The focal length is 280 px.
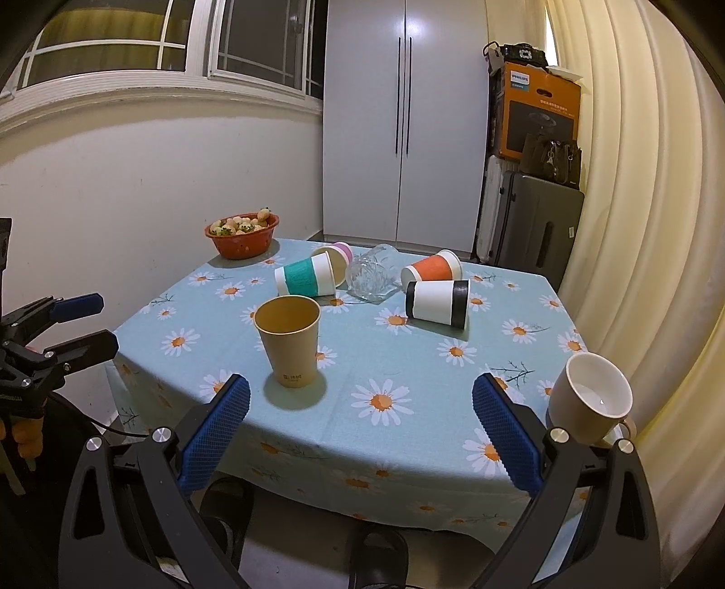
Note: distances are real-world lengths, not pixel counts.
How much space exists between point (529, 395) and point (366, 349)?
22.0cm

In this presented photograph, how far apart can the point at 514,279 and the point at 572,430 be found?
41.4cm

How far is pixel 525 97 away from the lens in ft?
2.894

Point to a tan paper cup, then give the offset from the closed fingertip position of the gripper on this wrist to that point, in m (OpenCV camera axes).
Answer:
(289, 345), offset (-0.067, 0.006, 0.128)

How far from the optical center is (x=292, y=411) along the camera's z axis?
271 millimetres

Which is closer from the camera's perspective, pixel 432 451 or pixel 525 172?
pixel 432 451

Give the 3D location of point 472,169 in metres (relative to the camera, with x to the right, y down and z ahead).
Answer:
(0.665, -0.772, 1.405)

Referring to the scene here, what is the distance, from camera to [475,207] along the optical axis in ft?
4.974

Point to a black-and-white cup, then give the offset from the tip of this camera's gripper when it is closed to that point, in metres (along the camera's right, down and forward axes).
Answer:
[437,302], offset (0.108, -0.035, 0.247)

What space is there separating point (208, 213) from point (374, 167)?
3.490ft

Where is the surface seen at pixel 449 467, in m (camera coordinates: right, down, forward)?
(0.084, 0.154, 0.214)

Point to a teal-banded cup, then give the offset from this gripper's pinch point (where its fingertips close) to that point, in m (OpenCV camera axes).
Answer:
(305, 280), offset (-0.084, -0.069, 0.296)

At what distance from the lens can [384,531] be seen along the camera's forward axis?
1.370ft

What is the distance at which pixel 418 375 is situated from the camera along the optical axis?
0.319 m

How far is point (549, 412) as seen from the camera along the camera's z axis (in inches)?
9.39

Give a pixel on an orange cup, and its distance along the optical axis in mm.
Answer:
[433,271], 447 mm

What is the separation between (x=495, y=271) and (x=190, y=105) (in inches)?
40.26

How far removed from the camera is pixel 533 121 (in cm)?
93.7

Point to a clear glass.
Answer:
(373, 275)

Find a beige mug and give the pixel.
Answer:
[590,399]

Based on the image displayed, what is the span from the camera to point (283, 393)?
29.0cm

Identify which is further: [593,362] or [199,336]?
[199,336]

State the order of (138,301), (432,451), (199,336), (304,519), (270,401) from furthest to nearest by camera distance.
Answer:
(138,301)
(304,519)
(199,336)
(270,401)
(432,451)
